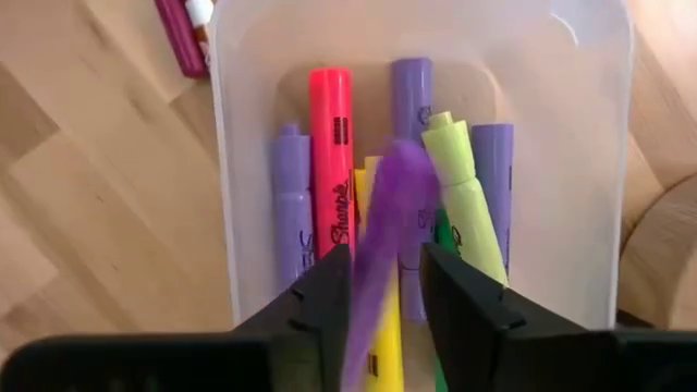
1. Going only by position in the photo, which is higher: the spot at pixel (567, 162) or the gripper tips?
the spot at pixel (567, 162)
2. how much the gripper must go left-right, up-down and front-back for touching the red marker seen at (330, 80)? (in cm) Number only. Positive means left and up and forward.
2.1, 4.9, 5.7
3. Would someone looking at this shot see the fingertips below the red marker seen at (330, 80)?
yes
